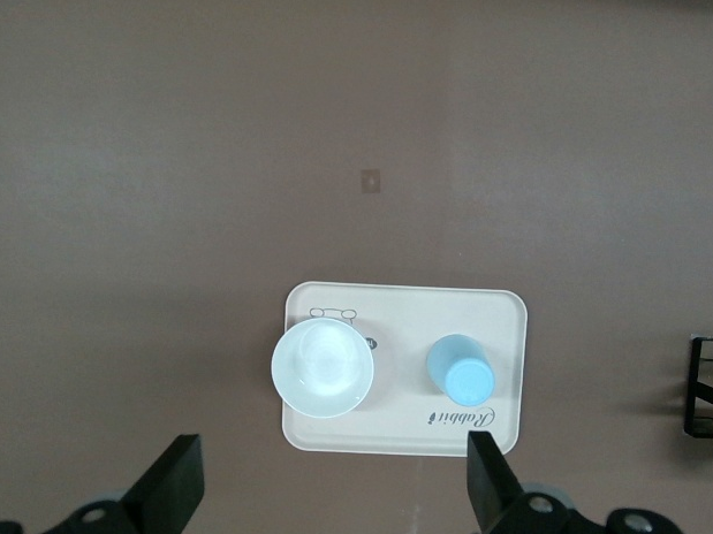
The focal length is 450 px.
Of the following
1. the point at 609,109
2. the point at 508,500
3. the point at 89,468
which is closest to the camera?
the point at 508,500

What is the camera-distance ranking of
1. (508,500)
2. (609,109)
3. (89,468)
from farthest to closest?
1. (89,468)
2. (609,109)
3. (508,500)

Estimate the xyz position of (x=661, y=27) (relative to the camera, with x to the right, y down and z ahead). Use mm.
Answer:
(377, -297, 543)

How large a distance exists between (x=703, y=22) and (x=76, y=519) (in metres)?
0.751

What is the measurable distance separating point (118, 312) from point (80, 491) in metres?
0.250

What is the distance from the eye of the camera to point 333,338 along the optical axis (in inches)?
21.85

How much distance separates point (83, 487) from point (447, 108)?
68.7 centimetres

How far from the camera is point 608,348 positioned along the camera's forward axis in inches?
22.48

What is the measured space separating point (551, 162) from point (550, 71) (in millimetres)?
112

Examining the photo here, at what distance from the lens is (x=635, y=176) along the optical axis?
556mm

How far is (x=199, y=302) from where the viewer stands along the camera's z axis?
575mm

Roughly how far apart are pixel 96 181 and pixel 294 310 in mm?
298

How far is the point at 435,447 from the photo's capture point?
58.1 cm

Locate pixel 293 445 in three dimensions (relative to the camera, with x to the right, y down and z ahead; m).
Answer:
(-0.083, 0.236, 0.586)

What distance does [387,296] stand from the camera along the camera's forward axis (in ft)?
1.869

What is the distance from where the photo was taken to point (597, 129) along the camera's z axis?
21.76 inches

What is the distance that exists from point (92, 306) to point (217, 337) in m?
0.165

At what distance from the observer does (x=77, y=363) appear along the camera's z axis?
584 millimetres

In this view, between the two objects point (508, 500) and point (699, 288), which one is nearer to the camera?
point (508, 500)

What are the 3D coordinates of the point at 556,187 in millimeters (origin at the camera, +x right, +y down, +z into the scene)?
(254, -101, 558)

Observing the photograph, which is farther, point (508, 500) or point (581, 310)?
point (581, 310)

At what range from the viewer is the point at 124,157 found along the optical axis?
1.853 ft
